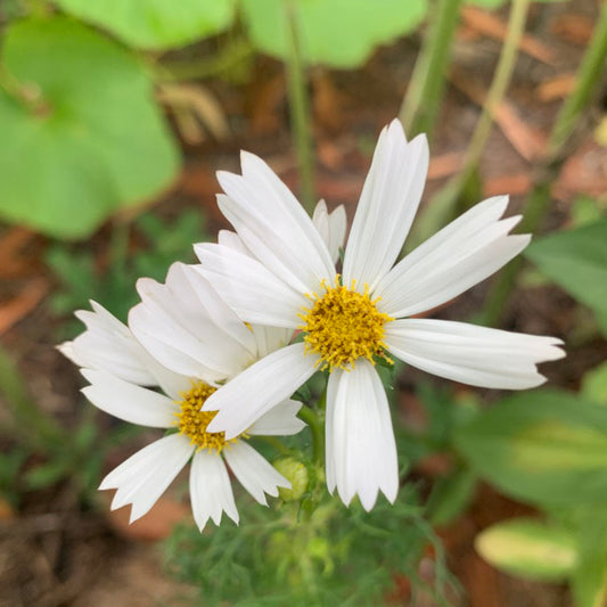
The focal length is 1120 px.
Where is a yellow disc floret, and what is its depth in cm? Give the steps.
Position in the image: (343, 326)
Endpoints: (304, 308), (388, 359)
Span in the image = √((388 - 304)² + (359 - 308)²) = 98 px
True span ≈ 1.6 cm
Distance = focal length × true span / span in the image = 1120 × 1.6 / 98 = 18.3 cm
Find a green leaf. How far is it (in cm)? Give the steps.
Position in the image: (528, 549)
Endpoints: (475, 539), (577, 557)
Span in the image = √((577 - 475)² + (557 - 539)²) = 104 px
True span ≈ 2.7 cm
Distance = focal length × true span / span in the image = 1120 × 2.7 / 104 = 29.1 cm
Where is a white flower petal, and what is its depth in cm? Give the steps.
Position in the image: (473, 353)
Endpoints: (384, 337), (559, 358)
Span in the image = √((559 - 384)² + (358 - 337)²) = 176 px
True span ≈ 2.7 cm
Distance = focal length × true span / span in the image = 1120 × 2.7 / 176 = 17.2 cm
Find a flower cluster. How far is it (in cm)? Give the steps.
Position in the image: (296, 333)
Endpoints: (101, 483), (515, 223)
Span in the image = √((515 - 101)² + (483 - 223)²) = 489 px
True span ≈ 7.7 cm
Distance = focal length × true span / span in the image = 1120 × 7.7 / 489 = 17.6 cm
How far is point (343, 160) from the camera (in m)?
0.38
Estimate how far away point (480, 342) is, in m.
0.17
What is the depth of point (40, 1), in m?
0.34
